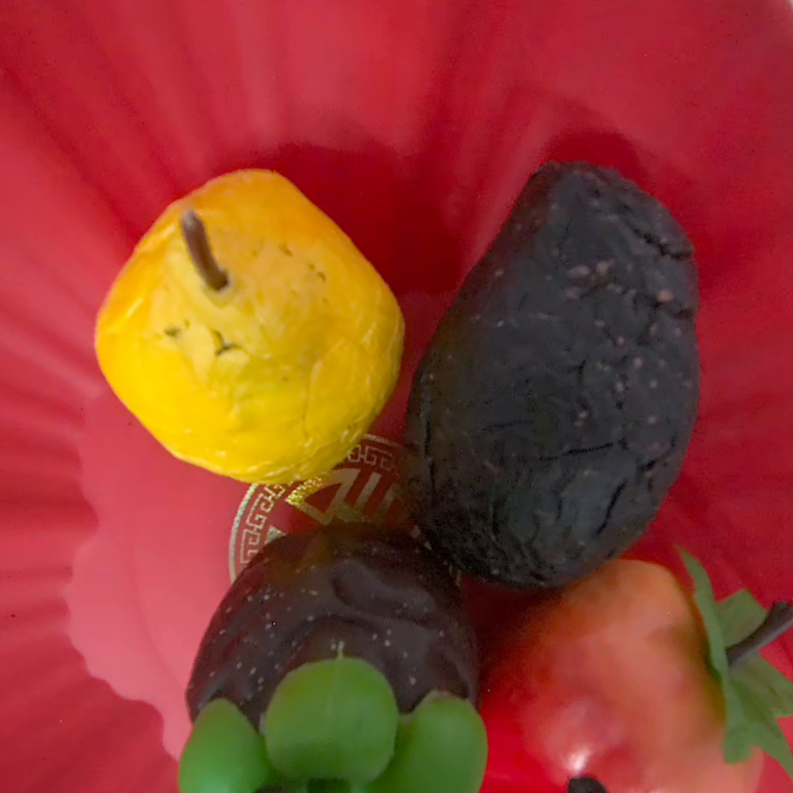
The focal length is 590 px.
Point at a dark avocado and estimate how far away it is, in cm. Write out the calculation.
Location: (555, 383)
Edges: (444, 317), (683, 454)
Apparent size = √((683 - 444)² + (454 - 317)²) = 275 px
Actual size ≈ 4.9 cm
Distance = focal length · actual size / apparent size = 590 · 4.9 / 275 = 10.5 cm
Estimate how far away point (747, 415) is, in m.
0.134
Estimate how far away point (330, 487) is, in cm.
14.5
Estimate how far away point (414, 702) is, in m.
0.096
